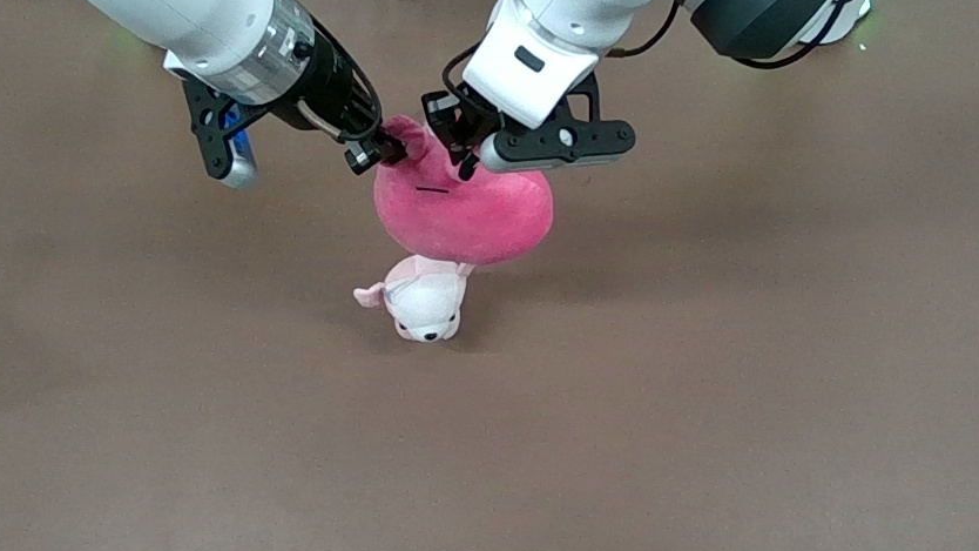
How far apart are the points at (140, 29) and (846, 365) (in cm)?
97.5
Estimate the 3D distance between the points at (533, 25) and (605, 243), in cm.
67.9
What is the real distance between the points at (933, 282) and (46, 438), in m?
1.28
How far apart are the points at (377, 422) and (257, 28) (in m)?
0.66
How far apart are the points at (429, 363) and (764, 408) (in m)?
0.47
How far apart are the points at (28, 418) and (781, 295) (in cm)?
108.1
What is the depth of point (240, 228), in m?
1.18
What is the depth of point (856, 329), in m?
1.10
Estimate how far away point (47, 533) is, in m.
1.02
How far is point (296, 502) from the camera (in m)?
1.04
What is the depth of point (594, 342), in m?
1.10
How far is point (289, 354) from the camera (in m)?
1.11
